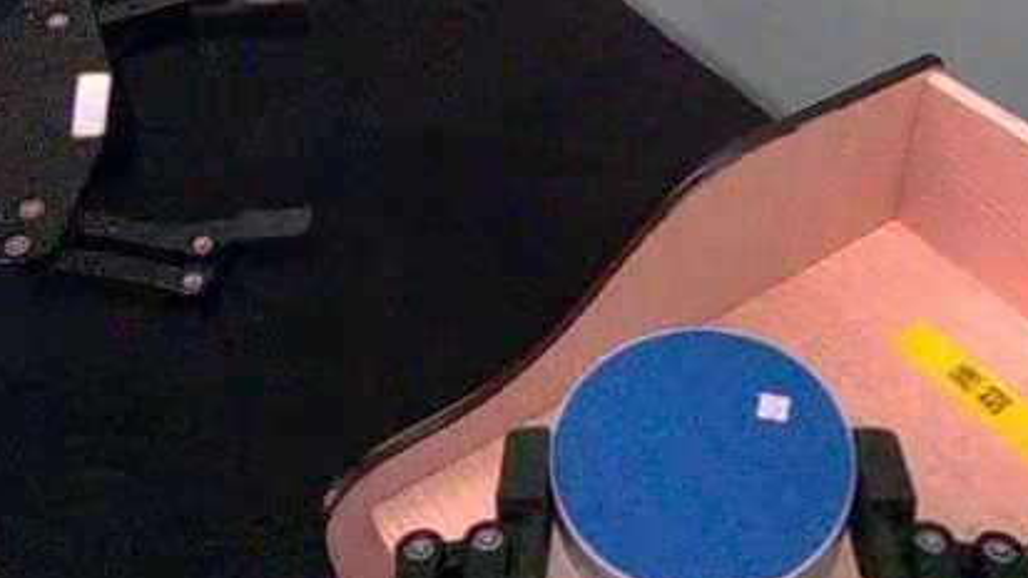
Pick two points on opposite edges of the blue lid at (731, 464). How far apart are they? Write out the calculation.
Physical size ≈ 4.6 cm
Edges: (551, 464), (855, 464)
Size in the image = 855 - 551 = 304 px
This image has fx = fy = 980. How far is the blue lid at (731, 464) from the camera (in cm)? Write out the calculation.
Distance from the camera = focal length * physical size / size in the image = 980 * 4.6 / 304 = 14.8 cm
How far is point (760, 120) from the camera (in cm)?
48.3
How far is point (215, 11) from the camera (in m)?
0.287
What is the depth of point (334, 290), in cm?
39.1
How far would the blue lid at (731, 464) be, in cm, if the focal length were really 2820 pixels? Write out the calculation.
Distance from the camera = focal length * physical size / size in the image = 2820 * 4.6 / 304 = 42.7 cm
